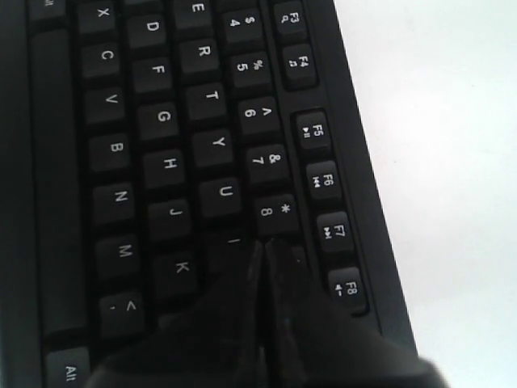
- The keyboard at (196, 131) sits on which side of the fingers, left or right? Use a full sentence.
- To center on the keyboard at (196, 131), the arm must translate left.
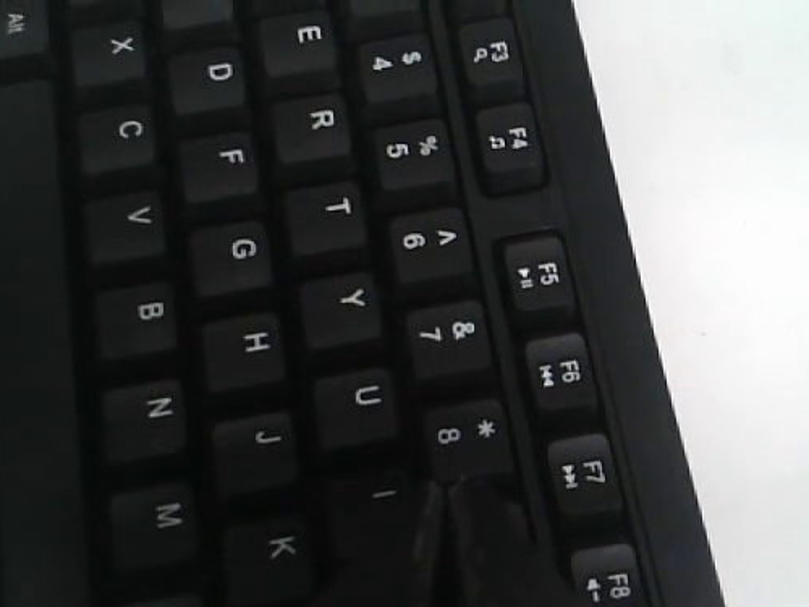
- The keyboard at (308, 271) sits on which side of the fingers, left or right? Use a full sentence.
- To center on the keyboard at (308, 271), the arm must translate left.
